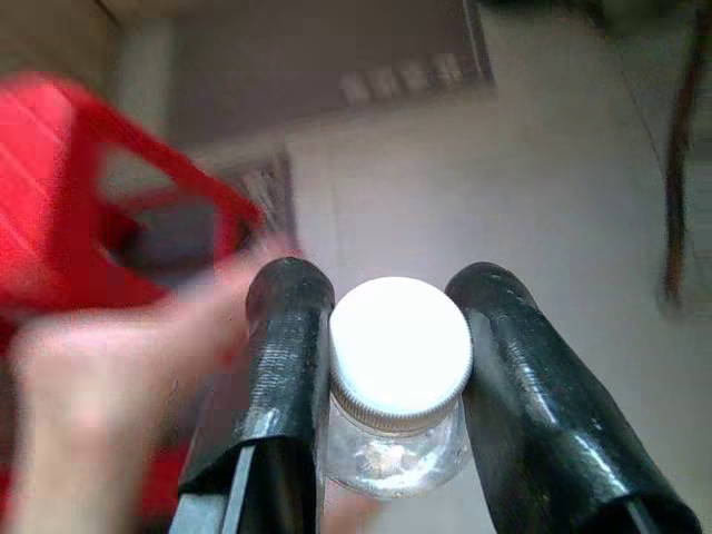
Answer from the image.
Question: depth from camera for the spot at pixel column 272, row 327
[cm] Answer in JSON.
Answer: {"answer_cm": 7.0}

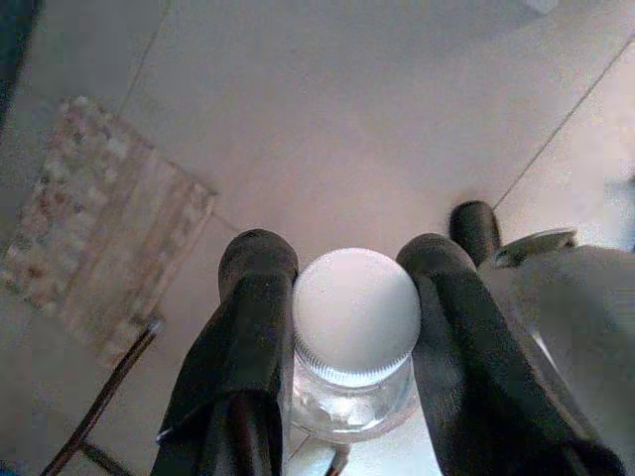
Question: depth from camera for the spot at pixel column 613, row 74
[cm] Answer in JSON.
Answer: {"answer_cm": 52.6}

